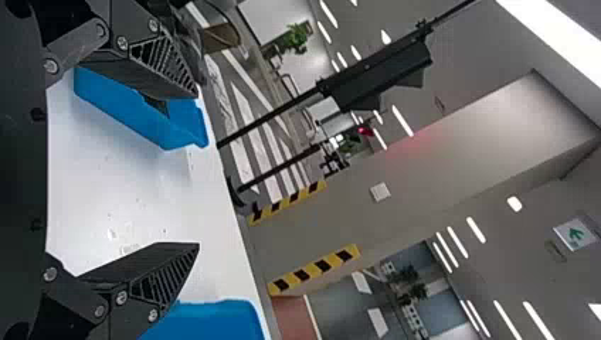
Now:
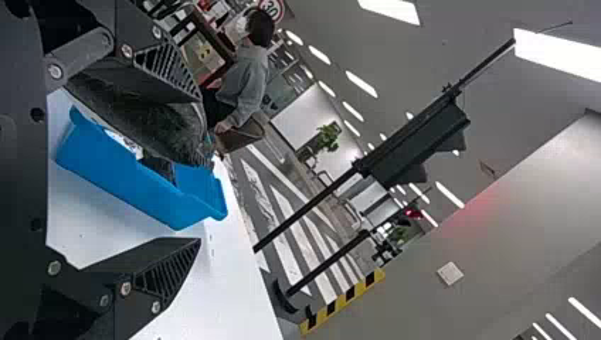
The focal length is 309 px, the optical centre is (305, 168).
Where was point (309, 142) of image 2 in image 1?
[277, 39]
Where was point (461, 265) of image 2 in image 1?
[390, 186]
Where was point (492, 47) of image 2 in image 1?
out of view
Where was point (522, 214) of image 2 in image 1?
[450, 153]
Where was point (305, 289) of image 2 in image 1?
[254, 188]
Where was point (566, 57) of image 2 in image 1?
[535, 15]
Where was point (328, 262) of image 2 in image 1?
[279, 168]
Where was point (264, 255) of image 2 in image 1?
[219, 153]
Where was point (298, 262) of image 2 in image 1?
[251, 163]
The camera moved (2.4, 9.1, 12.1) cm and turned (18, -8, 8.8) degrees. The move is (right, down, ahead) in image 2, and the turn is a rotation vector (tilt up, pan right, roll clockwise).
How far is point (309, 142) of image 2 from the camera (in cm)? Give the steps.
In image 1: (277, 39)
Lens distortion: small
Corrected for the turn = (277, 39) rotated by (-18, 8, -8.8) degrees = (310, 145)
Shift in y = 145 − 142 = 3 px, too small to triangulate
Depth ≈ 578.0 cm
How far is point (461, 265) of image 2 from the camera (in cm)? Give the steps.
In image 1: (390, 186)
Lens distortion: small
Corrected for the turn = (390, 186) rotated by (-18, 8, -8.8) degrees = (456, 273)
Shift in y = 273 − 265 = 8 px, too small to triangulate
Depth ≈ 207.2 cm
